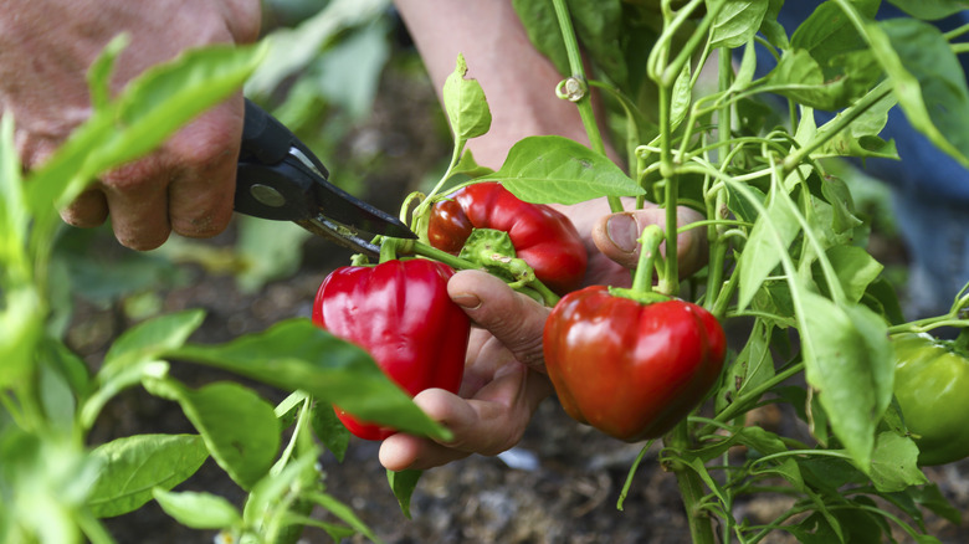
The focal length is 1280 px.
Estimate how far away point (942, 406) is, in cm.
58.8
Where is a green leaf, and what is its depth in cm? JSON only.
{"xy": [317, 371], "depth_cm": 35.9}
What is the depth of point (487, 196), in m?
0.66
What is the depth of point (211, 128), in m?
0.58
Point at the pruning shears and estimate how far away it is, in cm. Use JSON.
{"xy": [302, 188], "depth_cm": 62.3}
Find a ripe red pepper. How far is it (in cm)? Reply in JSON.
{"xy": [398, 326], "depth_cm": 58.5}
